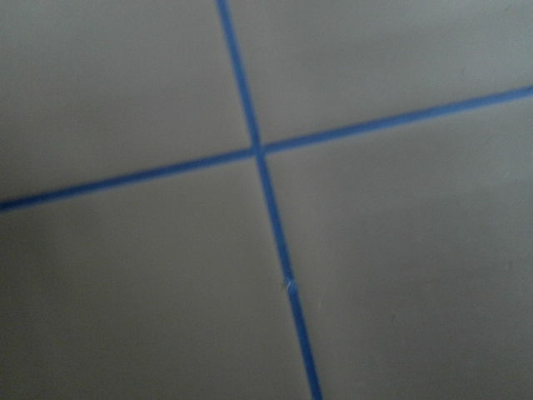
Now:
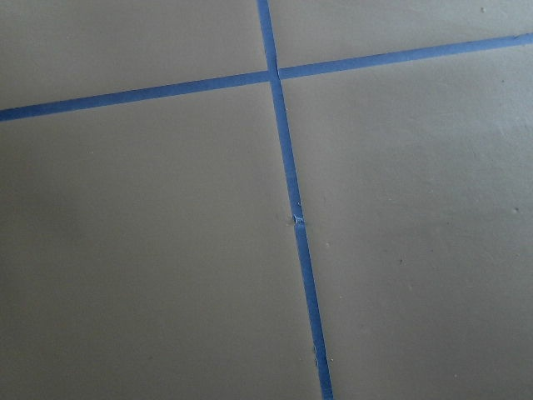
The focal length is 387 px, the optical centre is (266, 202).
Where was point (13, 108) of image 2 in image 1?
[21, 200]
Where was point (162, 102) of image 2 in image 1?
[155, 185]
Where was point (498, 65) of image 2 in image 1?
[484, 122]
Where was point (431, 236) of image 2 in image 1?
[422, 297]
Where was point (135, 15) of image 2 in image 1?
[124, 104]
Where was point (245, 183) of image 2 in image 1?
[237, 256]
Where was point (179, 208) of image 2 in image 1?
[177, 283]
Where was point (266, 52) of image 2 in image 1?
[249, 129]
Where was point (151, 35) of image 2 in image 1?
[141, 122]
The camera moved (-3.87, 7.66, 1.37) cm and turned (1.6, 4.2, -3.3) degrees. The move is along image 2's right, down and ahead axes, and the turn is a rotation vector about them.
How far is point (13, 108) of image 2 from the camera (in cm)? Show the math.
In image 1: (21, 200)
Lens distortion: small
Corrected for the turn = (21, 200) rotated by (-1.6, -4.2, 3.3) degrees = (-20, 195)
Parallax in y = 195 - 108 = 87 px
Pixels from centre = 195 - 202 = -7 px
Depth = (focal length * move down - pixels from centre * move ahead) / parallax = (387 * 7.66 - (-7) * 1.37) / 87 = (2964.42 - (-9.59)) / 87 = 2974.01 / 87 = 34.2 cm
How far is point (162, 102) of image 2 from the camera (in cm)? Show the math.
In image 1: (155, 185)
Lens distortion: small
Corrected for the turn = (155, 185) rotated by (-1.6, -4.2, 3.3) degrees = (125, 188)
Parallax in y = 188 - 102 = 86 px
Pixels from centre = 188 - 202 = -14 px
Depth = (focal length * move down - pixels from centre * move ahead) / parallax = (387 * 7.66 - (-14) * 1.37) / 86 = (2964.42 - (-19.18)) / 86 = 2983.6 / 86 = 34.7 cm
